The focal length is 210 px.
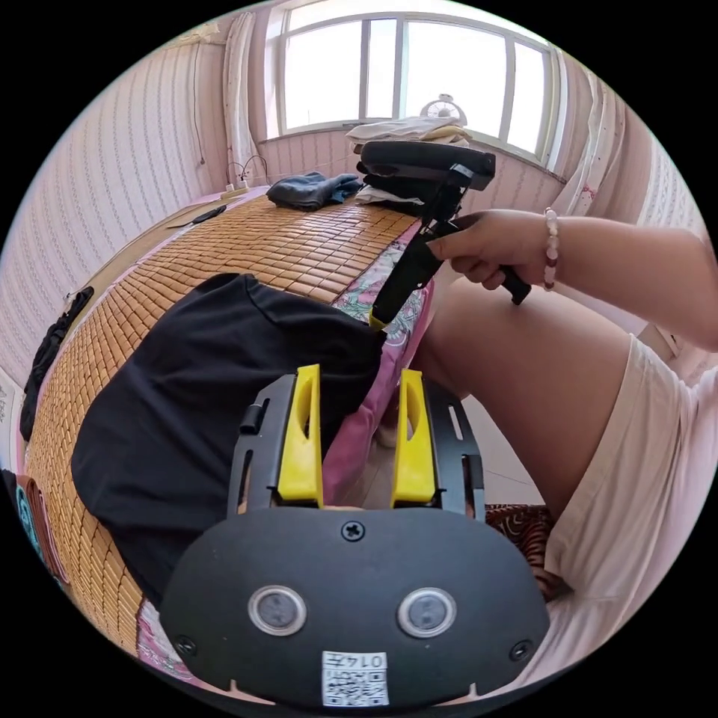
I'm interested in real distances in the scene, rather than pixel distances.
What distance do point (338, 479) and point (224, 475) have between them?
109 mm

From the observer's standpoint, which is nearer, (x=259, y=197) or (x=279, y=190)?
(x=279, y=190)

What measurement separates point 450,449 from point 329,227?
0.524 meters

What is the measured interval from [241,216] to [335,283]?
0.614m

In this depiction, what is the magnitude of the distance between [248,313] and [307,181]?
727mm

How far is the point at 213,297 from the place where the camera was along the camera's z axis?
9.09 inches

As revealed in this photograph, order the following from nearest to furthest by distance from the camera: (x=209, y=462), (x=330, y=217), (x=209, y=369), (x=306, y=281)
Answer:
1. (x=209, y=462)
2. (x=209, y=369)
3. (x=306, y=281)
4. (x=330, y=217)

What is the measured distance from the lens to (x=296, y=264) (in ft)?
1.113

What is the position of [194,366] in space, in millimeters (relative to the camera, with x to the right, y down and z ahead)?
(-186, 2, 191)

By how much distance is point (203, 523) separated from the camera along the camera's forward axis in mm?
123

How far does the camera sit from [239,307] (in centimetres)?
23.2

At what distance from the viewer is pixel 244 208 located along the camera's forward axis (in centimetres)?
64.1

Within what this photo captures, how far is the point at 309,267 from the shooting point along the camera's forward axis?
33.2 centimetres

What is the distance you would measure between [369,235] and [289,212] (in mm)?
338

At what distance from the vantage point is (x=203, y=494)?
5.36 inches

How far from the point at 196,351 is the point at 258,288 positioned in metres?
0.113

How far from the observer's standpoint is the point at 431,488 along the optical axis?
0.202 ft

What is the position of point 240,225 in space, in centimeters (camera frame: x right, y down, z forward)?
(-37.9, -44.0, 50.8)

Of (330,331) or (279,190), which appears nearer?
(330,331)

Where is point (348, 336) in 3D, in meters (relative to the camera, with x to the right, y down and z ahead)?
(-0.013, -0.031, 0.219)

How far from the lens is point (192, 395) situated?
0.176 m

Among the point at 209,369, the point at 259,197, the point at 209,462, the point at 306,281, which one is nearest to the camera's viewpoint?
the point at 209,462
